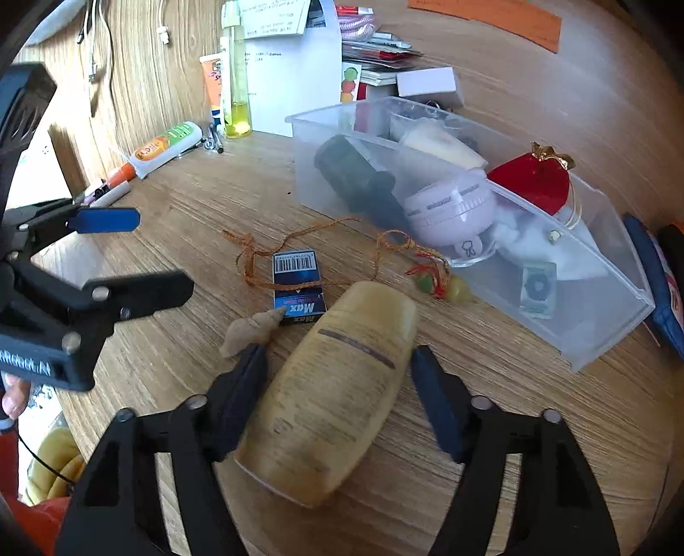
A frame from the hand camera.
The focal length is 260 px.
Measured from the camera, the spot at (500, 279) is 0.136 meters away.
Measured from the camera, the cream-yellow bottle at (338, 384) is 0.094 meters away.
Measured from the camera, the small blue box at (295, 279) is 0.150 meters away.
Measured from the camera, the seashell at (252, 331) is 0.125 meters away.
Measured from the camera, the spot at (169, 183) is 0.238 meters away.
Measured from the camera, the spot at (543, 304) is 0.123 meters away.
